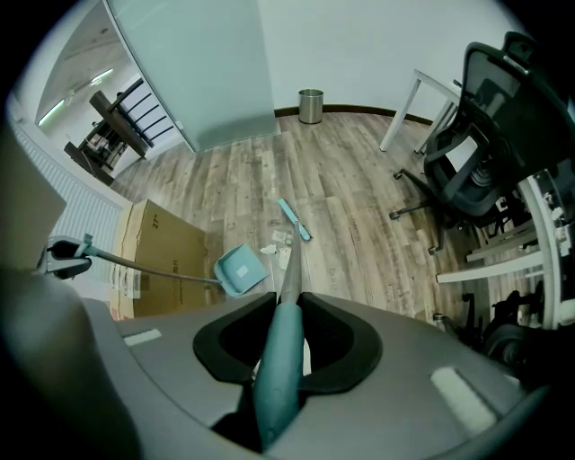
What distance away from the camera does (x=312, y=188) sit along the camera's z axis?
34.78 inches

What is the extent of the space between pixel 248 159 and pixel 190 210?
0.61m

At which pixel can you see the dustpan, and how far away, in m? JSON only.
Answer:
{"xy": [242, 269], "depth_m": 0.717}

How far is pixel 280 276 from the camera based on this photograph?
704mm

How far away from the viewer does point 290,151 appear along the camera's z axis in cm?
102.5

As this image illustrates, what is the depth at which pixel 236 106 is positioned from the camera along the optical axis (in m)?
0.83

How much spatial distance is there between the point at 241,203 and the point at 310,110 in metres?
1.10

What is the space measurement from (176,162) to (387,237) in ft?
6.74

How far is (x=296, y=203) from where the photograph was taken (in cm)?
85.0

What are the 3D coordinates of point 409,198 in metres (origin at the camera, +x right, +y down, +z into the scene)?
(0.896, -0.221, 0.818)

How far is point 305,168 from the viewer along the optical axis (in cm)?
94.9

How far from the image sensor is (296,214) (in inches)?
32.42

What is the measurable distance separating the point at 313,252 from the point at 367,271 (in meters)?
0.33

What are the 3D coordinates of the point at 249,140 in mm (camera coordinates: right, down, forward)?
(-391, -820, 1122)

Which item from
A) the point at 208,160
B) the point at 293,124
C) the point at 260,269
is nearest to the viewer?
the point at 260,269

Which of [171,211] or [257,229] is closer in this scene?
[257,229]

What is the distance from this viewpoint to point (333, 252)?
732mm

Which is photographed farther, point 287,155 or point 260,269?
point 287,155
